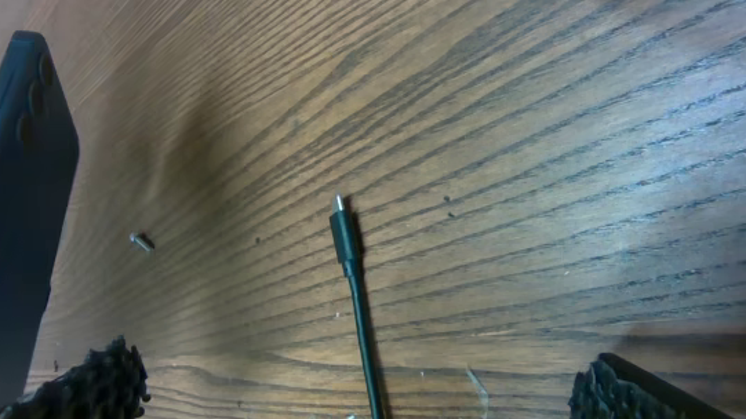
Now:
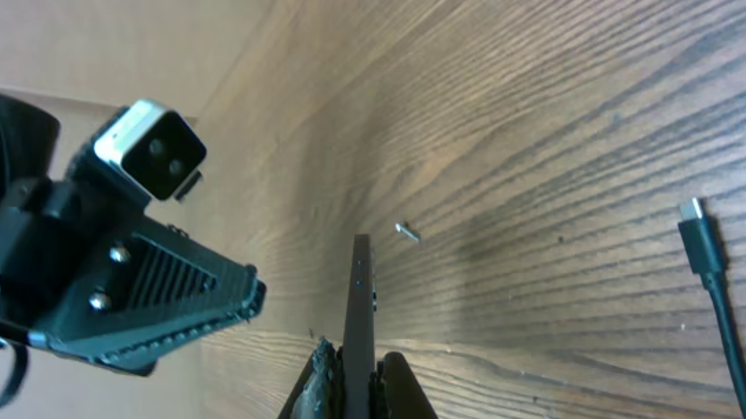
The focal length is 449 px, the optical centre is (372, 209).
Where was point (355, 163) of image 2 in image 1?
[101, 170]
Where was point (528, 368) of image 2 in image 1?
[234, 373]
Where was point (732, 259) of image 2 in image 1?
[366, 249]
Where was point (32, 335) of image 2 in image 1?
moved
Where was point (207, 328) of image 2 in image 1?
moved
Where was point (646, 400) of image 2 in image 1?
[314, 389]
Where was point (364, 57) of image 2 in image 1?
[114, 58]
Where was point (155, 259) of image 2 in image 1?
moved
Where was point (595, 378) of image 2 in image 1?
[281, 374]
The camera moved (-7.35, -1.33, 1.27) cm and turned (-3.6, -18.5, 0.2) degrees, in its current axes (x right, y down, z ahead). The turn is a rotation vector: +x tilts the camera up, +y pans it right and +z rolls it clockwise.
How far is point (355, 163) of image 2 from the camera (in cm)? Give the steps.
Same point in image 1: (101, 170)
Lens distortion: small
Corrected for the turn = (101, 170) rotated by (3.6, 18.5, -0.2) degrees = (270, 148)
Parallax in x = 270 - 355 = -85 px
Pixels from centre = 270 - 372 = -102 px
Depth = (focal length * move right - pixels from centre * move ahead) / parallax = (449 * (-7.35) - (-102) * 1.27) / (-85) = (-3300.15 - (-129.54)) / (-85) = -3170.61 / (-85) = 37.3 cm
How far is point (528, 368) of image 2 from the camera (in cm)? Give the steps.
Same point in image 1: (234, 373)
Lens distortion: small
Corrected for the turn = (234, 373) rotated by (3.6, 18.5, -0.2) degrees = (385, 335)
Parallax in x = 385 - 528 = -143 px
Pixels from centre = 385 - 372 = 13 px
Depth = (focal length * move right - pixels from centre * move ahead) / parallax = (449 * (-7.35) - 13 * 1.27) / (-143) = (-3300.15 - 16.51) / (-143) = -3316.66 / (-143) = 23.2 cm
